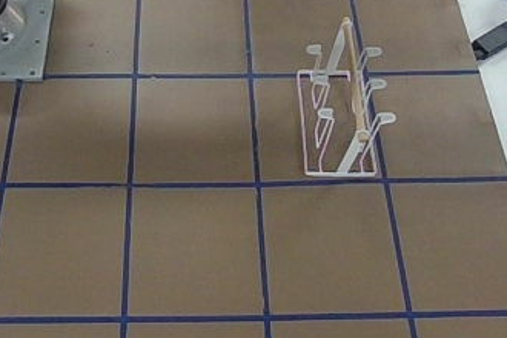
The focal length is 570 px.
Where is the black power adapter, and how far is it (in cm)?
(500, 36), 128.9 cm
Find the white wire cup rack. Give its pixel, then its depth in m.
(340, 126), 1.113 m
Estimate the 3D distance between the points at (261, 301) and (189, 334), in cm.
13.2
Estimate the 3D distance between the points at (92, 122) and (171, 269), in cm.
33.1
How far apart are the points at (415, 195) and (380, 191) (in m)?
0.064
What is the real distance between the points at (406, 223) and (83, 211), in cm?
58.5
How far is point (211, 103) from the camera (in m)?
1.147
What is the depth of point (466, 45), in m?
1.213
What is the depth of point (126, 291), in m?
0.968
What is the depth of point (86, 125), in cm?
112.5
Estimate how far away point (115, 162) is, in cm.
108.6
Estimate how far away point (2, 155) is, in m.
1.091
